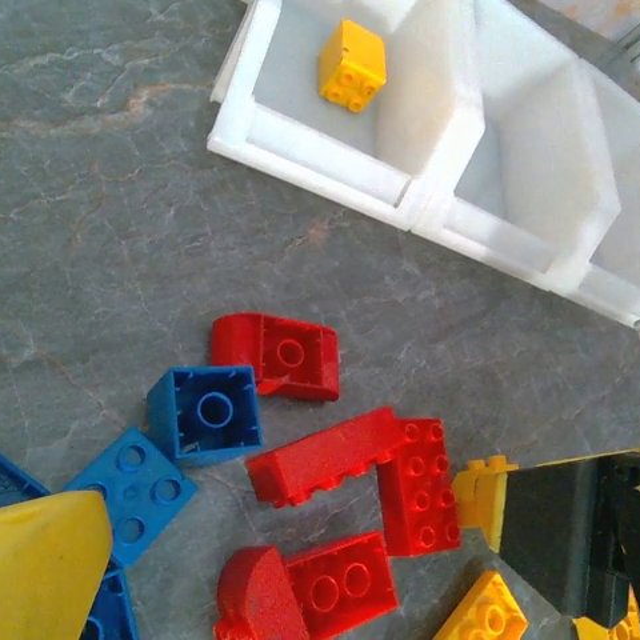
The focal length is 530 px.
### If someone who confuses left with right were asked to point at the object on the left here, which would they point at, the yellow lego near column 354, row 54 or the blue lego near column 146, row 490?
the yellow lego

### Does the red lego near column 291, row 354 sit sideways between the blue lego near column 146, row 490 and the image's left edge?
no

